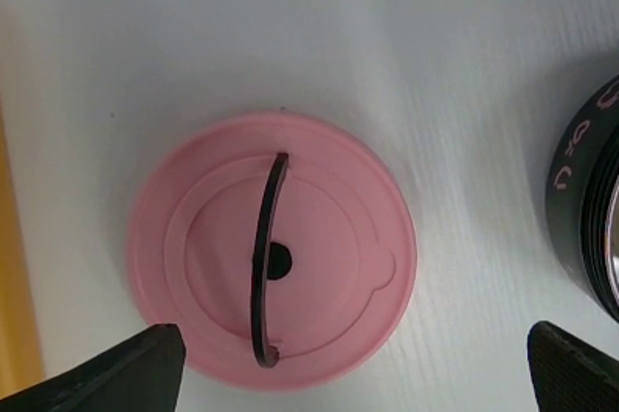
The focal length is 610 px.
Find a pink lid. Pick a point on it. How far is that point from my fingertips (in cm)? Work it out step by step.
Where the fingertips would meet: at (349, 337), depth ≈ 14.9 cm
Pink lid: at (335, 270), depth ≈ 26.0 cm
Ahead = object depth − fingertip depth = 26.0 − 14.9 = 11.1 cm
Right of the fingertips ≈ -0.5 cm
Down from the fingertips ≈ -1.5 cm
Straight-line distance = √(ahead² + right² + down²) = √(11.1² + (-0.5)² + (-1.5)²) = 11.2 cm
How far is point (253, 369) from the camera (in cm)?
26.9
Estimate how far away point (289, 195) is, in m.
0.25
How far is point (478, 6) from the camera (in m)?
0.24
